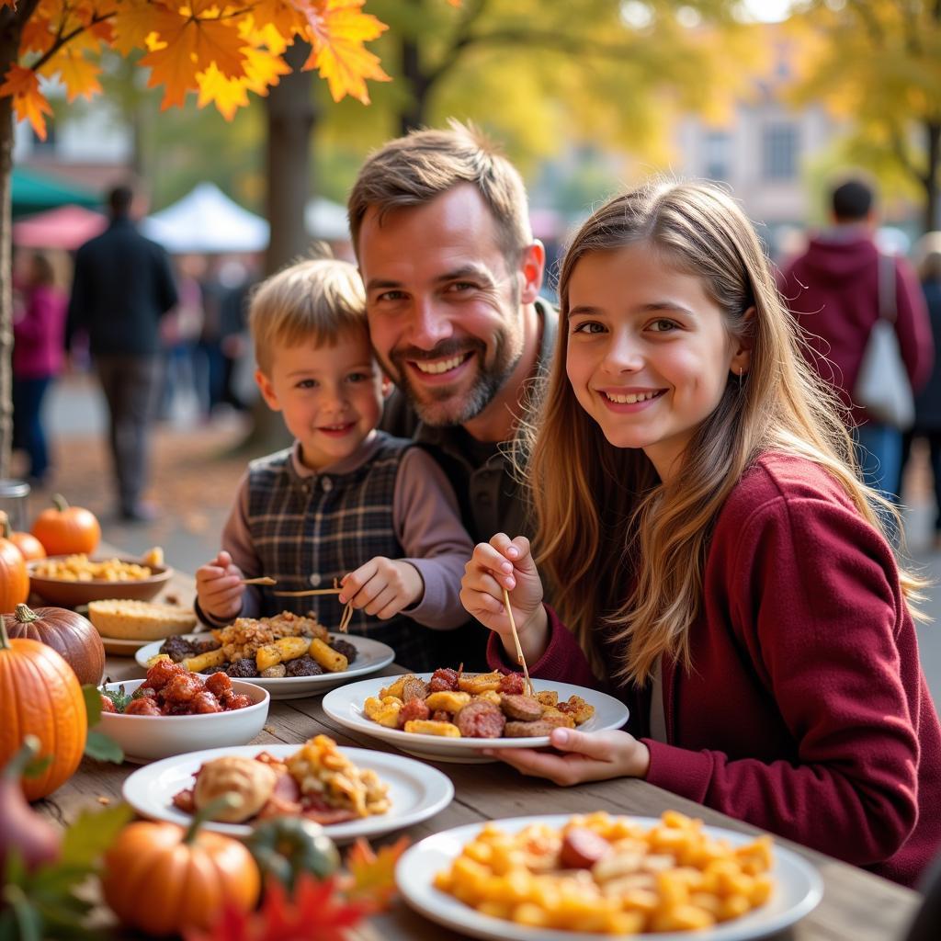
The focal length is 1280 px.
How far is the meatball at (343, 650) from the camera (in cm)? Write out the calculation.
Edges: (331, 637), (355, 658)
Actual size ≈ 6.5 cm
Apparent size = √((355 − 331)² + (658 − 637)²) = 32 px
Distance from the camera = focal length × actual size / apparent size = 1280 × 6.5 / 32 = 260.0 cm
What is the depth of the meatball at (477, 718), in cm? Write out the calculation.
Edges: (455, 719), (505, 719)
Actual size ≈ 7.8 cm
Apparent size = 505 − 455 = 50 px
Distance from the camera = focal length × actual size / apparent size = 1280 × 7.8 / 50 = 199.7 cm
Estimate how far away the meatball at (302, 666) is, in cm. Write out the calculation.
Edges: (285, 673), (322, 669)
Actual size ≈ 7.0 cm
Apparent size = √((322 − 285)² + (673 − 669)²) = 37 px
Distance from the camera = focal length × actual size / apparent size = 1280 × 7.0 / 37 = 242.2 cm
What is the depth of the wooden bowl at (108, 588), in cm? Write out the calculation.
Edges: (29, 585), (171, 574)
Actual size ≈ 34.2 cm
Apparent size = √((171 − 29)² + (585 − 574)²) = 142 px
Distance from the camera = focal length × actual size / apparent size = 1280 × 34.2 / 142 = 308.3 cm
